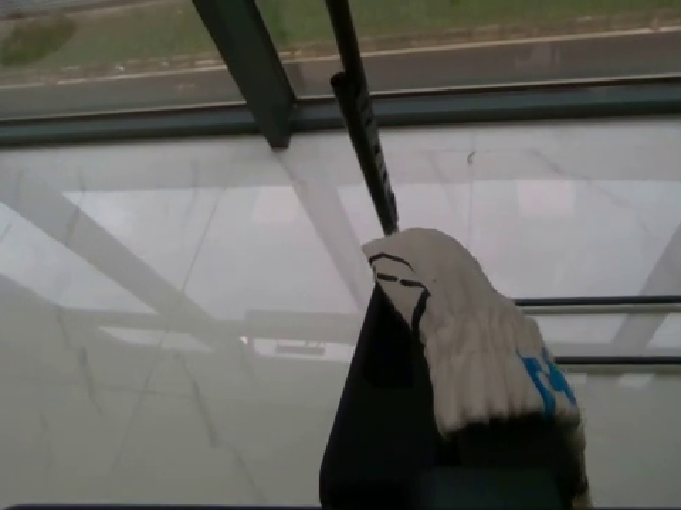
Q1. How far do you reckon the spot at pixel column 173, row 132 is from the spot at pixel column 119, row 159 in feet? Number only.
A1. 0.8

Q2. please estimate depth for the spot at pixel column 227, row 254
Answer in feet. Number only.
A2. 4.7

Q3. Give me the range from the camera to the spot at pixel column 664, row 24. Answer in feet. Number only.
A3. 3.7

Q4. Order the spot at pixel column 659, row 265 and the spot at pixel column 165, row 104 by distance to the camera: which is closest?
A4. spot at pixel column 659, row 265

Q5. Which of the two, the spot at pixel column 501, row 54 or the spot at pixel column 119, row 159, is further from the camera?
A5. spot at pixel column 119, row 159

Q6. What's the z-distance of the spot at pixel column 173, row 132 from the camera in feet? Number only.
A6. 5.7

